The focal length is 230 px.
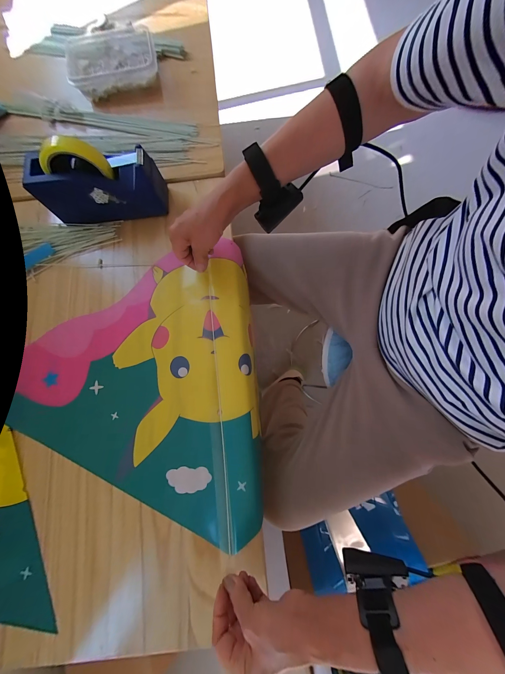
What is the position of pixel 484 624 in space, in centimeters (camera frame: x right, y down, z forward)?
(20.3, 25.2, 20.6)

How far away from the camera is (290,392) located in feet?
2.33

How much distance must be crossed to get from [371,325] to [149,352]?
1.266ft

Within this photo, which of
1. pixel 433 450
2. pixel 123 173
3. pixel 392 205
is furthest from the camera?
pixel 392 205

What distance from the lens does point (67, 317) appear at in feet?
1.41

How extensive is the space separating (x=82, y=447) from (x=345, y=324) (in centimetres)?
48.8

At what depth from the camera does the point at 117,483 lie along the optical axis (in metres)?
0.37

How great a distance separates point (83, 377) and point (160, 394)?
0.467 ft

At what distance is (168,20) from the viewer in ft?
1.85

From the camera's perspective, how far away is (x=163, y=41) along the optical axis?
1.691 ft

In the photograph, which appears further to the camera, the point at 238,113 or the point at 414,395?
the point at 238,113

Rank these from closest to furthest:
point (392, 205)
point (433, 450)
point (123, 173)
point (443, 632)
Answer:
point (443, 632) < point (433, 450) < point (123, 173) < point (392, 205)

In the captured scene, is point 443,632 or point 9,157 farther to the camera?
point 9,157

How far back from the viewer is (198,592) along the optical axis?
0.35 metres

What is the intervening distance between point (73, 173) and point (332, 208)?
3.216 ft

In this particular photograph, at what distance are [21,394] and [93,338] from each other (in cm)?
14.5

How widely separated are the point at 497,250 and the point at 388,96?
0.630 ft

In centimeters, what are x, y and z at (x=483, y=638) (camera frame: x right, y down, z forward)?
(19.7, 25.7, 20.1)

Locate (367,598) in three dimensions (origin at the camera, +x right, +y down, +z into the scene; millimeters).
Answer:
(122, 276, 249)

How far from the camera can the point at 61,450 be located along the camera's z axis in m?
0.38

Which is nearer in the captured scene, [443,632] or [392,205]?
[443,632]

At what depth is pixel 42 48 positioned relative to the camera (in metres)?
0.54

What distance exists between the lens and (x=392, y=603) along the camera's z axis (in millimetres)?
240
